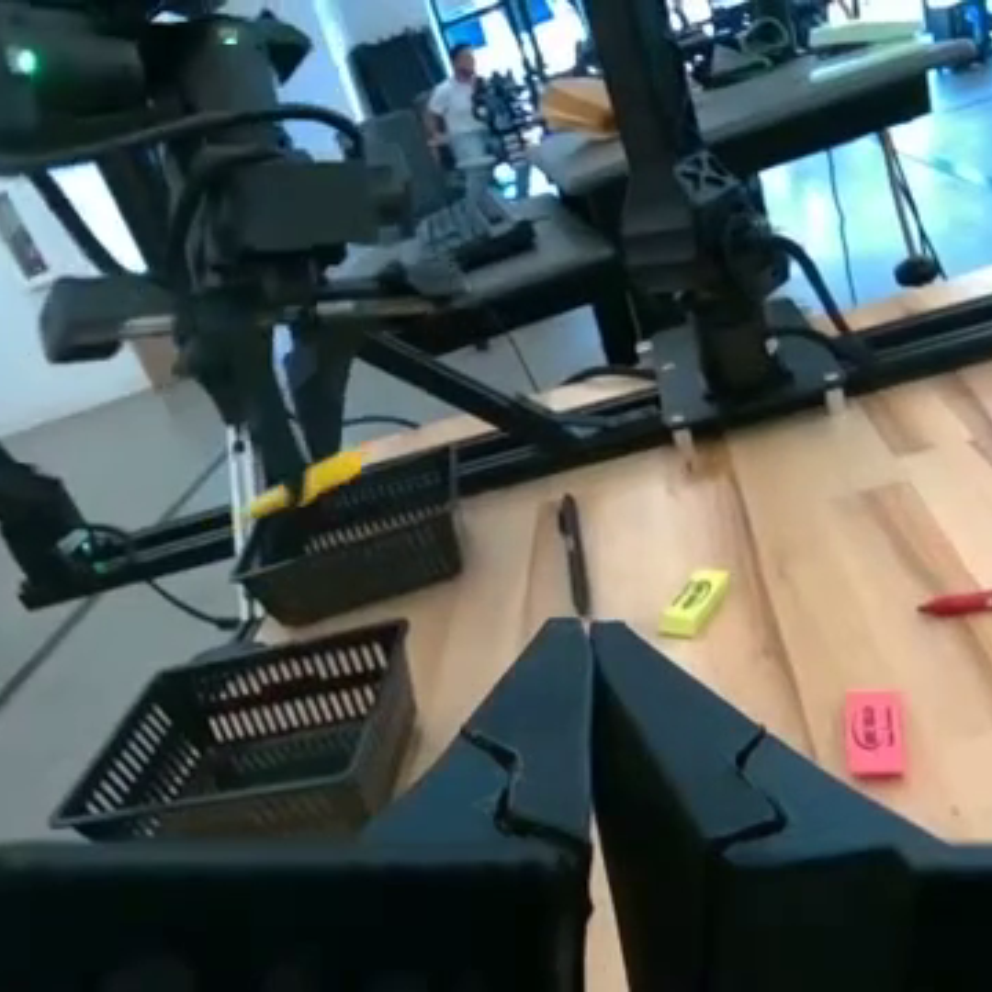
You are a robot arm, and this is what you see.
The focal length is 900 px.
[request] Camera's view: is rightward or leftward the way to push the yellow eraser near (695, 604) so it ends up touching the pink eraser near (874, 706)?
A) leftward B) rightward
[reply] B) rightward
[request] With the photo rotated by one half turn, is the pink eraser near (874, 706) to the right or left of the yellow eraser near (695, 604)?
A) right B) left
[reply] B) left
